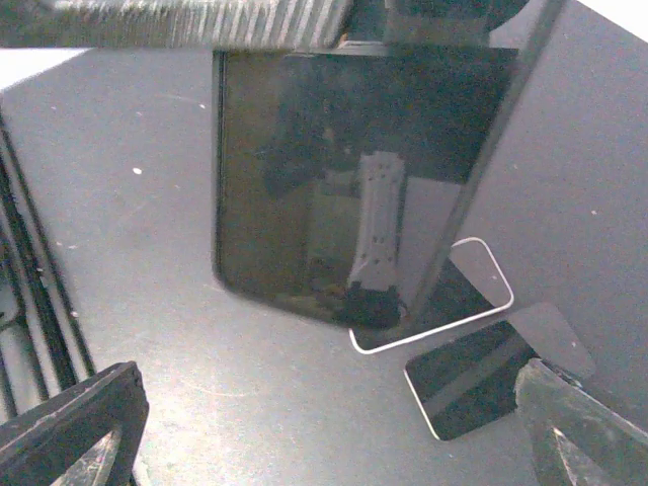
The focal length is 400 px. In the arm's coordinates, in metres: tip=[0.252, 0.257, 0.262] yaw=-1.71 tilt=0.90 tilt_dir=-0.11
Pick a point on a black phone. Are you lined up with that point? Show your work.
Black phone: pixel (462, 382)
Spot straight below the gripper: (344, 419)
Gap right in the picture ≈ 0.097 m
Gap up in the picture ≈ 0.028 m
Picture right, in the arm's axes = (cos(yaw), sin(yaw)) = (cos(-1.71), sin(-1.71)) = (-0.139, -0.990)
Picture up, in the arm's axes = (-sin(yaw), cos(yaw)) = (0.990, -0.139)
Move = gap right * picture right + gap up * picture up = 0.097 * (-0.139, -0.990) + 0.028 * (0.990, -0.139) = (0.014, -0.100) m
Goal = tip + move = (0.252, 0.257) + (0.014, -0.100) = (0.266, 0.157) m
Length of the move = sqrt(0.014^2 + (-0.100)^2) = 0.101 m
Lined up (within 0.02 m)? 0.101 >= 0.02, so no
